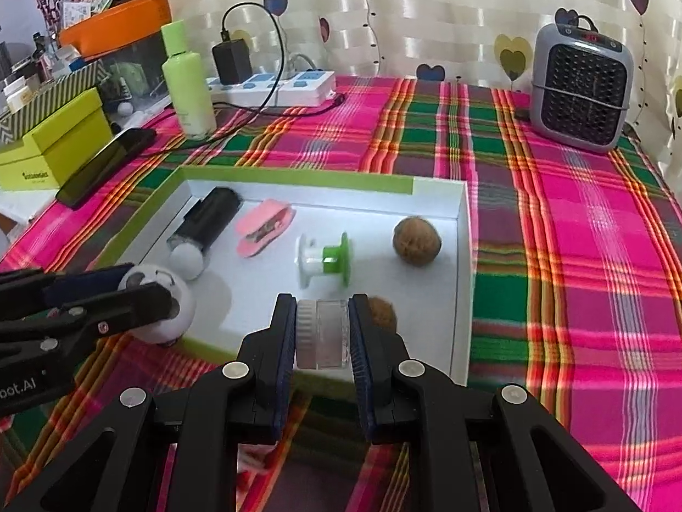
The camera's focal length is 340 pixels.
If I want a cropped picture showing the grey mini heater located at (x=584, y=70) without the pink clip located at (x=270, y=219), should I cut from the right or left side?
(A) right
(B) left
B

With the gripper at the image centre, which of its sides is more likely to bump the grey mini heater located at (x=584, y=70), right or left?
(A) left
(B) right
B

